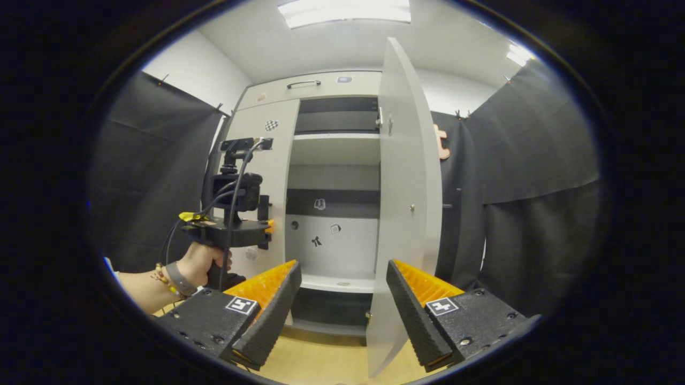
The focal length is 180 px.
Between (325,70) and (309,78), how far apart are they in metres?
0.072

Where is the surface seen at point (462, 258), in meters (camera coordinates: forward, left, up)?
(0.801, -0.725, -0.426)

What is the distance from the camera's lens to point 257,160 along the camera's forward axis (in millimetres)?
410

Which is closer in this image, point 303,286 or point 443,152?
point 303,286

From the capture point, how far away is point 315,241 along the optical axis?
69.7cm

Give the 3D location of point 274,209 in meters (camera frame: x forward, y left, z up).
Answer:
(0.392, 0.169, -0.035)

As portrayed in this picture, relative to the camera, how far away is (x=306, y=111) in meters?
0.505

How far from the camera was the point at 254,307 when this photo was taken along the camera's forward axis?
62 millimetres

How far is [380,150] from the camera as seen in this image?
19.35 inches

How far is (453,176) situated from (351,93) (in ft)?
2.779

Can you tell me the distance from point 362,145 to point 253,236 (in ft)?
1.225

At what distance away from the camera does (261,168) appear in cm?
40.7

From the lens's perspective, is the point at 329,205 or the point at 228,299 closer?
the point at 228,299

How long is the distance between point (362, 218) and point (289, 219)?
0.312 m

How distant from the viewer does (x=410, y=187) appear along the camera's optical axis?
17.6 centimetres

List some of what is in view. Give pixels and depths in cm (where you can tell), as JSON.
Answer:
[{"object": "dark band", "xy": [331, 202]}, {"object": "shoe cabinet", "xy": [310, 86], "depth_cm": 42.8}]

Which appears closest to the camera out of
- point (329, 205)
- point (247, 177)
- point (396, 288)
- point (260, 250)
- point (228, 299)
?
point (228, 299)

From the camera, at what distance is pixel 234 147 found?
0.769ft
